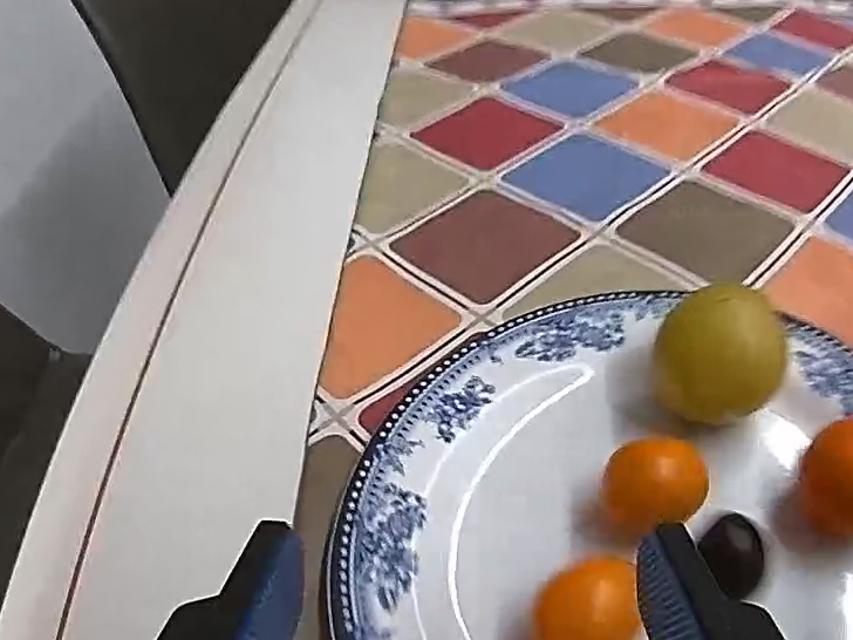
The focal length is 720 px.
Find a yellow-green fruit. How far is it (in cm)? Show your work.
Location: (722, 354)
Endpoints: (720, 284), (720, 423)
Size in pixels = 423 - 284 = 139 px
True size ≈ 4.7 cm
Depth = focal length · true size / size in pixels = 720 · 4.7 / 139 = 24.3 cm
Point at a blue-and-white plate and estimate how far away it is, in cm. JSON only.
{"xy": [468, 502], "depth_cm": 23.9}
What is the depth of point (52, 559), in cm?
23.8
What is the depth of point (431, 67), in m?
0.48
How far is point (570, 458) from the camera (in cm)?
24.8
